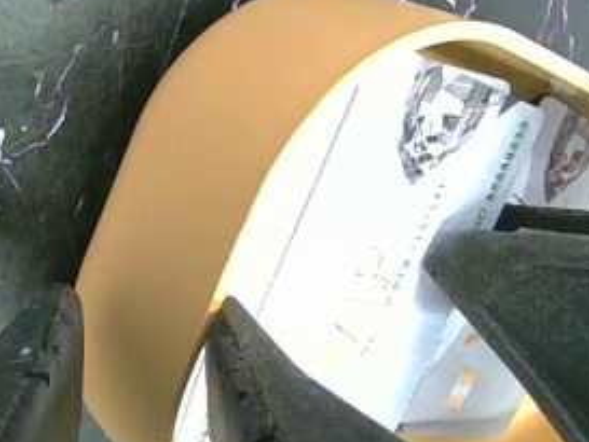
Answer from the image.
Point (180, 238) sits fifteen centimetres from the camera.
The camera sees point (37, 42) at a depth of fifteen centimetres.
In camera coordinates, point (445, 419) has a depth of twenty-three centimetres.
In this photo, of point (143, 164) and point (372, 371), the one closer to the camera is point (143, 164).
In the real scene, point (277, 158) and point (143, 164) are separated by three centimetres, point to point.
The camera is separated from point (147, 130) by fifteen centimetres.
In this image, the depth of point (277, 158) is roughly fourteen centimetres.
